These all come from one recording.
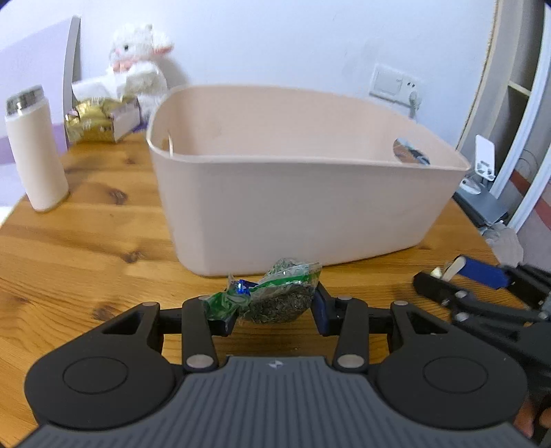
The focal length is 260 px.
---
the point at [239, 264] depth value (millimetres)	190
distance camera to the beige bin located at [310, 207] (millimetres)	155
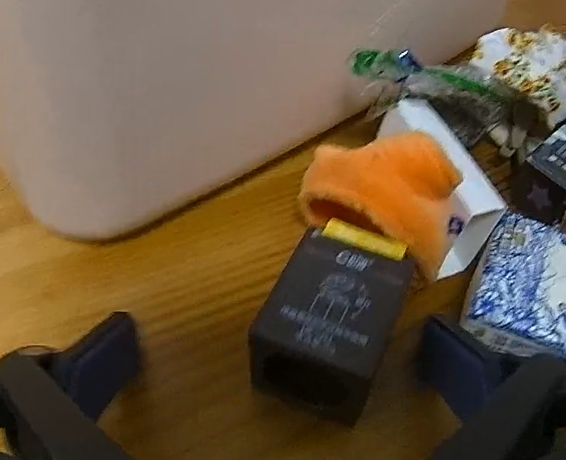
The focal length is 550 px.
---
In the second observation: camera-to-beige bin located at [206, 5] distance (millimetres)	133
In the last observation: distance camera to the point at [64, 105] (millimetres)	130
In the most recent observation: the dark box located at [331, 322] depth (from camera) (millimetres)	131
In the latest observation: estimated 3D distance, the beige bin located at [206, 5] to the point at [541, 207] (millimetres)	140
